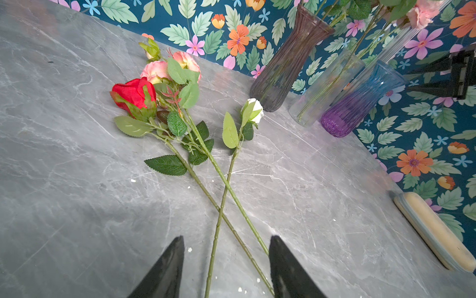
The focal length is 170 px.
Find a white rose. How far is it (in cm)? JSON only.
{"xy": [256, 121], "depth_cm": 38.3}
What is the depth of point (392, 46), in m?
0.66
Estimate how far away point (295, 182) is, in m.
0.34
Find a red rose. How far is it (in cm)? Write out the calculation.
Location: (128, 94)
Opposite edges: (118, 106), (155, 96)
Size in the image = √((155 − 118)² + (106 − 96)²) = 38 px
True size ≈ 5.5 cm
Depth = focal length × true size ÷ size in the image = 170 × 5.5 ÷ 38 = 24.6 cm
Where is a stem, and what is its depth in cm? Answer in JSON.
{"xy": [212, 157], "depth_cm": 24.1}
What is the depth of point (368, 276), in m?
0.28
